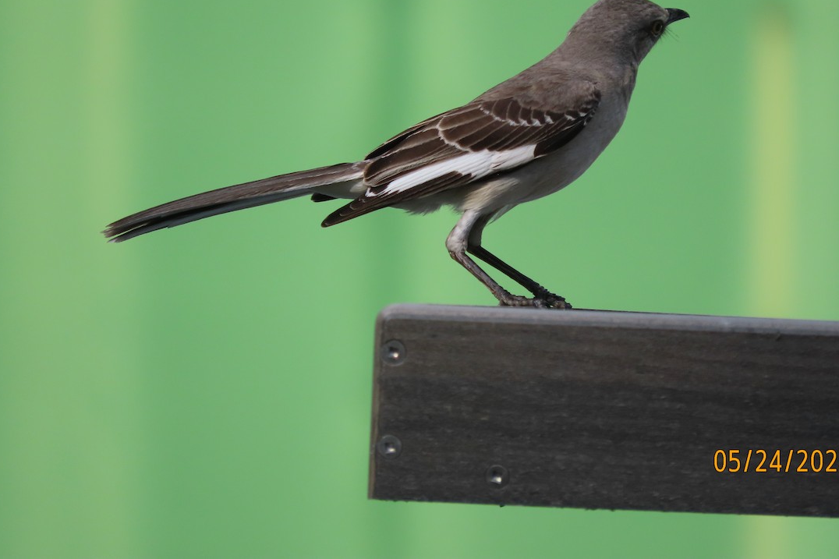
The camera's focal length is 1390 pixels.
Prompt: What's the length of the vector from the northern mockingbird near (479, 148) to pixel (584, 127)? Give it in cm. No need to be exact. Don't use digits.
Response: four centimetres

Prompt: Would you say the northern mockingbird sits under 29 centimetres away from the camera?
Response: no

Prompt: What distance separates pixel (584, 127) from the camera? Give it in cm. No need to be exact. Don't use digits.
Response: fifty-four centimetres

Prompt: What's the depth to pixel (532, 139)? Give it in cm. No need to be exact. Don't use digits.
Response: fifty-three centimetres

Prompt: Please tell me the depth of pixel (490, 339) as seen from the camera. Give it in cm. No need to be exact. Don't use digits.
Response: forty-three centimetres

Prompt: What's the camera's distance to pixel (734, 426)? Give it in cm. No need to be exact. Don't use digits.
Response: forty-three centimetres

Prompt: Please determine how far apart pixel (532, 139) and pixel (490, 339) are. Give it in cm. No need to be exact. Don't use digits.
Response: twelve centimetres

